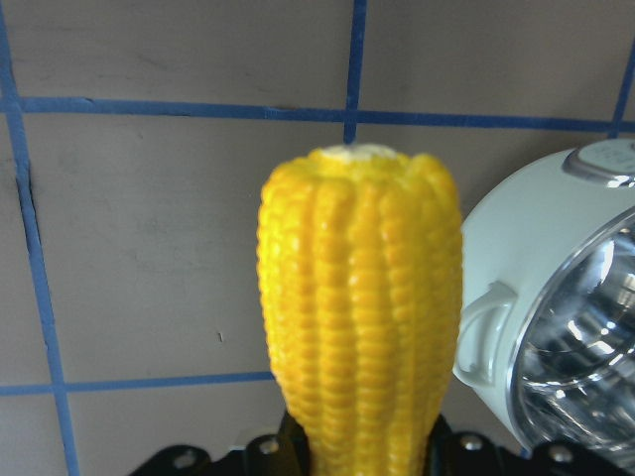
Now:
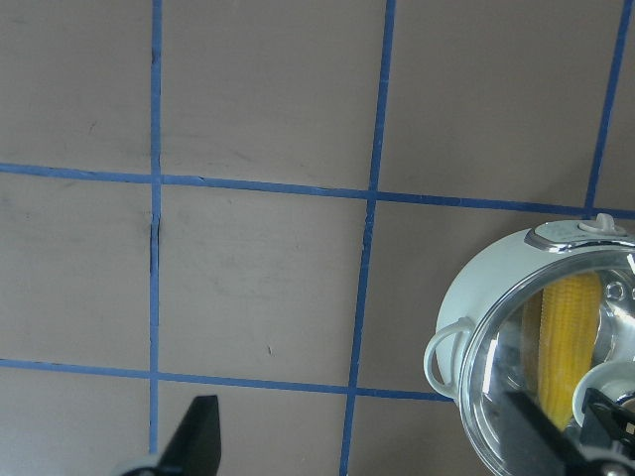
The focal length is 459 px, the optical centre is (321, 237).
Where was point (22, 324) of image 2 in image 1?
out of view
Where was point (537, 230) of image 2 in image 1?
[581, 155]
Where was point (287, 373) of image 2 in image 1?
[247, 361]
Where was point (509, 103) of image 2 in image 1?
out of view
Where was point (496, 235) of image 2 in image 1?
[508, 162]
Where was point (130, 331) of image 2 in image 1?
[12, 336]
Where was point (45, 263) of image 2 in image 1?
out of view
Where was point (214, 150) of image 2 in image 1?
[105, 53]
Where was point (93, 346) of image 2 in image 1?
out of view
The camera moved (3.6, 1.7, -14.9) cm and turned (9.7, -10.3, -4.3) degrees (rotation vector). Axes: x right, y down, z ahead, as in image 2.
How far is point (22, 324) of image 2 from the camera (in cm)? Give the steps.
Match in image 1: out of view, so can't triangulate
Estimated depth: about 54.2 cm
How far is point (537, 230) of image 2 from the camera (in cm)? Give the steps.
Match in image 1: (581, 155)
Lens distortion: small
With the camera's turn undone = (581, 155) rotated by (-9.7, 10.3, 4.3) degrees = (703, 253)
Disparity in x = 703 - 537 = 166 px
Pixels from centre = 703 - 321 = 382 px
Depth = (focal length * move right - pixels from centre * move ahead) / disparity = (459 * 3.6 - 382 * (-14.9)) / 166 = (1652.4 - (-5691.8)) / 166 = 7344.2 / 166 = 44.2 cm
